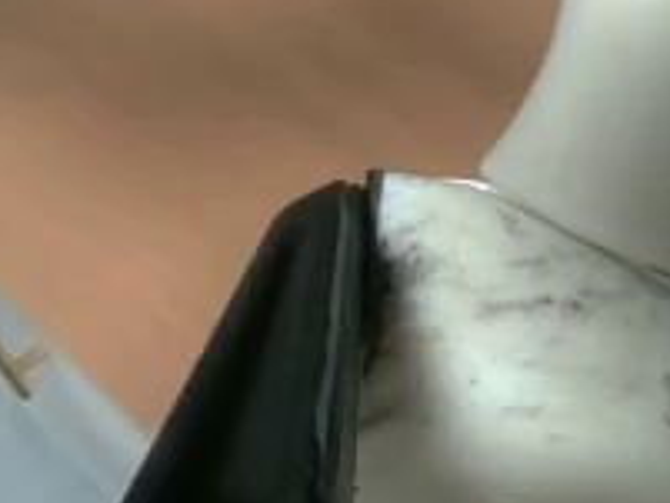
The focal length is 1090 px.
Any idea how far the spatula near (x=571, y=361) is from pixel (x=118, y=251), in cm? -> 44.5
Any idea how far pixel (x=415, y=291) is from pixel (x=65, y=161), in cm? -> 49.1
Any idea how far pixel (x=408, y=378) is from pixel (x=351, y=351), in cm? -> 1.1
